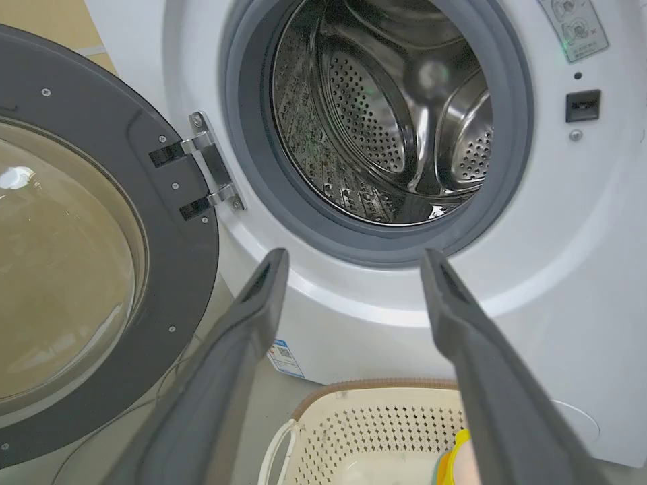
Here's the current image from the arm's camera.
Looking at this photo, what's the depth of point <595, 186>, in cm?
25.1 cm
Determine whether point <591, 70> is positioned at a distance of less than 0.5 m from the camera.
Yep
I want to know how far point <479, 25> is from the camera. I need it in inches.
9.2 in
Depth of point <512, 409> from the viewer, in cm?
6.0 cm
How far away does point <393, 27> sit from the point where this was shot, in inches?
22.7 in
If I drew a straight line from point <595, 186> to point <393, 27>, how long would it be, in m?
0.483 m
